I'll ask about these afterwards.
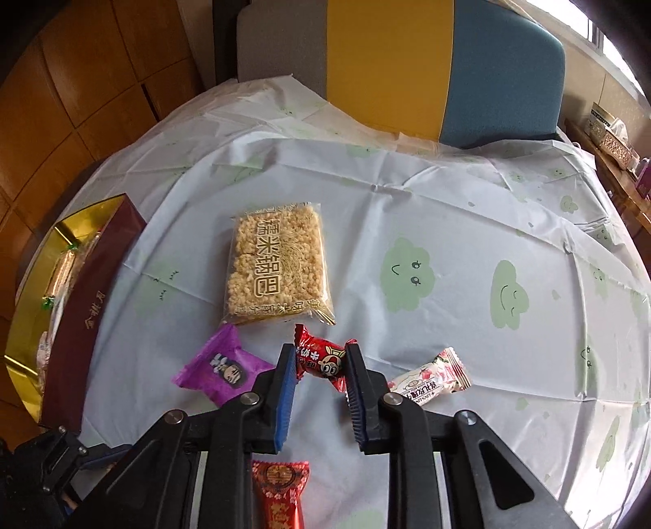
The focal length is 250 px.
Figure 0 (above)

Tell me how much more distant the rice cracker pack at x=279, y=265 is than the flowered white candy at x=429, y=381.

41mm

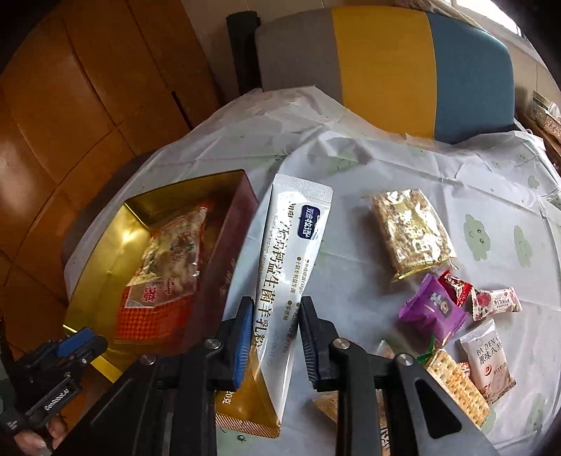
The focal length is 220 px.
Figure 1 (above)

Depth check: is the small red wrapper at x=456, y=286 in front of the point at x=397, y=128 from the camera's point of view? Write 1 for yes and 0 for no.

1

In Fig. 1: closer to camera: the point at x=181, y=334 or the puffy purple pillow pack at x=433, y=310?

the puffy purple pillow pack at x=433, y=310

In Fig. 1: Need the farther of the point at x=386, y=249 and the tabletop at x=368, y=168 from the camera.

the tabletop at x=368, y=168

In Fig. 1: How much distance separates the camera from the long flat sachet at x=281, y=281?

111mm

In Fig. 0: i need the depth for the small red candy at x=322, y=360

114mm

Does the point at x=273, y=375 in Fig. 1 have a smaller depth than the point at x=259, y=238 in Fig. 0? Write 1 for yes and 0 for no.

1

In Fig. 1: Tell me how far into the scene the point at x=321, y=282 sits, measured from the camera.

199mm

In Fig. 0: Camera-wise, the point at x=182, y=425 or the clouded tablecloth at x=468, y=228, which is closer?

the point at x=182, y=425

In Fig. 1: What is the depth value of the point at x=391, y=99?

573mm

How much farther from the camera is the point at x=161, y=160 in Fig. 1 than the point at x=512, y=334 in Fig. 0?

381mm

